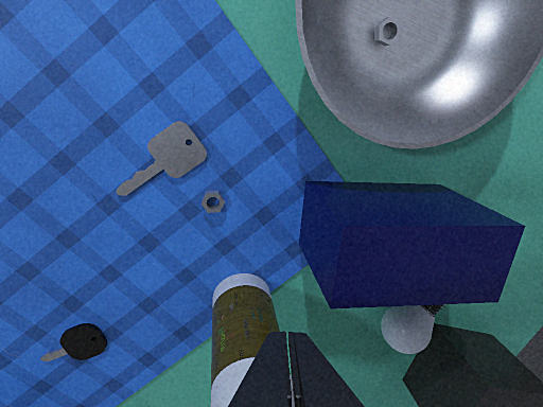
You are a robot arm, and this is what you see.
10cm — is the key seen at <80, 343> closer than that to the camera? Answer yes or no. Answer: No.
I want to know how far the bottle seen at <239, 332> is from the camera. (in centimetres) Answer: 18.9cm.
Let me know the depth of the block seen at <404, 245>. (in centimetres) Answer: 16.8cm.
distance from the block seen at <404, 245> to the bulb seen at <409, 326> (centimetres)? Answer: 11.2cm.
Say the depth of the bowl seen at <423, 67>. (in centimetres) Answer: 21.0cm.
Please tell me the depth of the nut seen at <210, 207> as seen from the camera. (in centimetres) Answer: 21.9cm.
Let me check the distance from the nut seen at <210, 207> to the bottle seen at <239, 332>. (in centimetres) Answer: 7.8cm.
What's the z-distance of pixel <378, 359> from the camera (centimetres)? Answer: 29.8cm.
